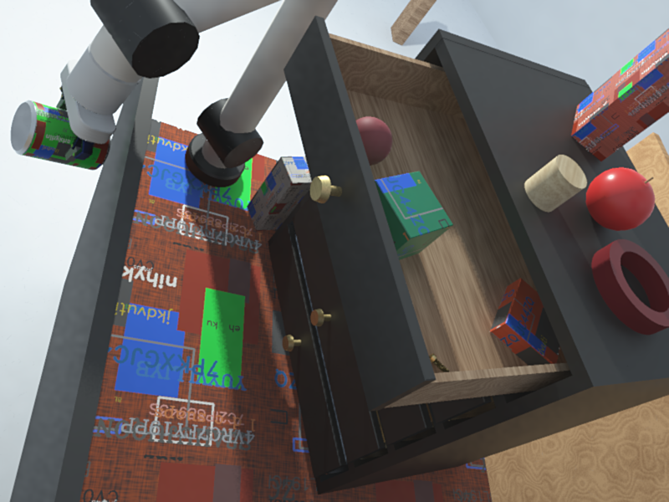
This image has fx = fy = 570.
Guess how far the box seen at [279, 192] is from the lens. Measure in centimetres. 105.9
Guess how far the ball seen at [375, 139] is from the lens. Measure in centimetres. 65.0
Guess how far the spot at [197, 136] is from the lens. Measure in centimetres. 114.3
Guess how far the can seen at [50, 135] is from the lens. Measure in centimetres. 75.7
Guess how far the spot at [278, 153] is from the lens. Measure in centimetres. 244.9
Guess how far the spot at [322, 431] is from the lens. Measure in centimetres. 91.0
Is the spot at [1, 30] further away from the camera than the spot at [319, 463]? yep
